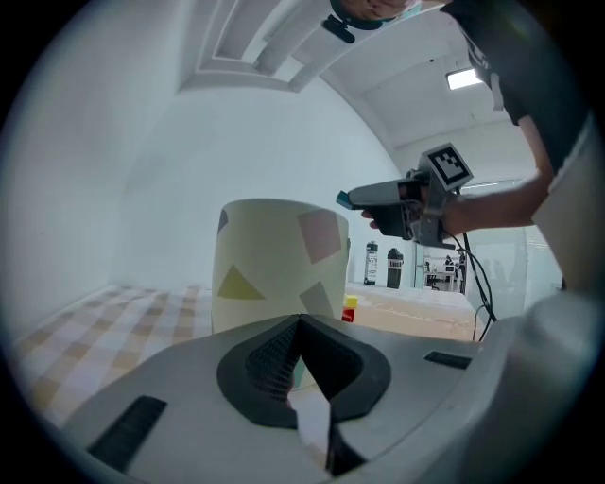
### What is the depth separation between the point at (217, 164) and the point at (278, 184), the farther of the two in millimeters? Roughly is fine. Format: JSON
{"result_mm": 148}

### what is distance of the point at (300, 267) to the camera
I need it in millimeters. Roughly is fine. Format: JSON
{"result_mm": 118}

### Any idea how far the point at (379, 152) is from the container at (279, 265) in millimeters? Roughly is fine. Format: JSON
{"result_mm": 1912}

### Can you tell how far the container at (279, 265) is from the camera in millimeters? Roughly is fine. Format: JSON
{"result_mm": 114}

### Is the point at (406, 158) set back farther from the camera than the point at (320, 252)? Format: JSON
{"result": true}

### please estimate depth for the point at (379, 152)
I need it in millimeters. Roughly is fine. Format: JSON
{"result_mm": 1407}

